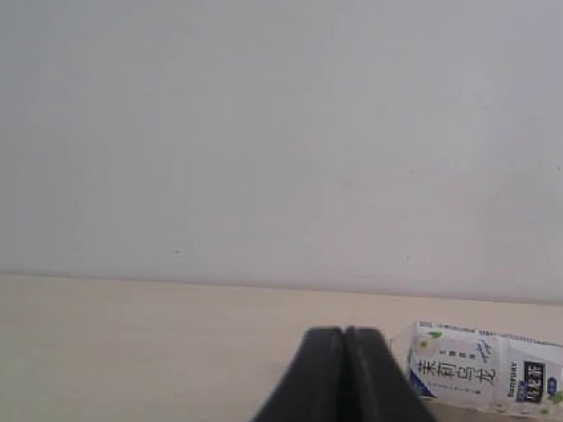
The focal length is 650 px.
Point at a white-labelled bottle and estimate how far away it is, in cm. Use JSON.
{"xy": [480, 369], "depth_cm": 50.2}
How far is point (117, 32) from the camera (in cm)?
61.8
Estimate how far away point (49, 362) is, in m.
0.531
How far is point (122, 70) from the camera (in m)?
0.630
